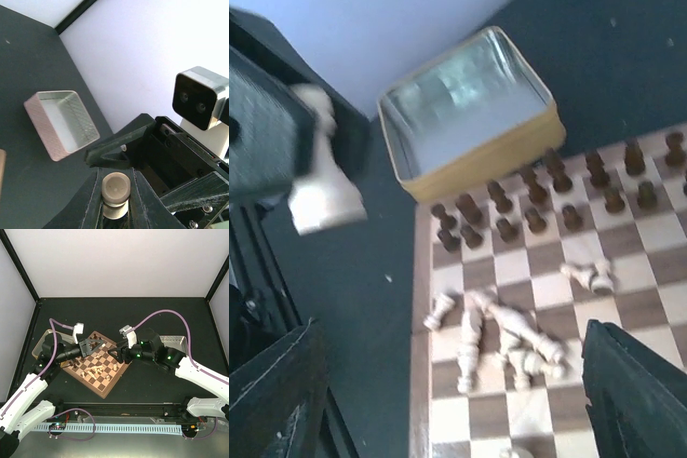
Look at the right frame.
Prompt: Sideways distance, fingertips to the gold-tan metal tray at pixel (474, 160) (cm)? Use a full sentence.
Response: Relative to the jaws, the side-to-side position of the gold-tan metal tray at pixel (474, 160) is 2.4 centimetres to the right.

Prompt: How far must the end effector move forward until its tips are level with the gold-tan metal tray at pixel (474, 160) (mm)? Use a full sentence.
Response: For the fingertips to be even with the gold-tan metal tray at pixel (474, 160), the arm must advance 337 millimetres.

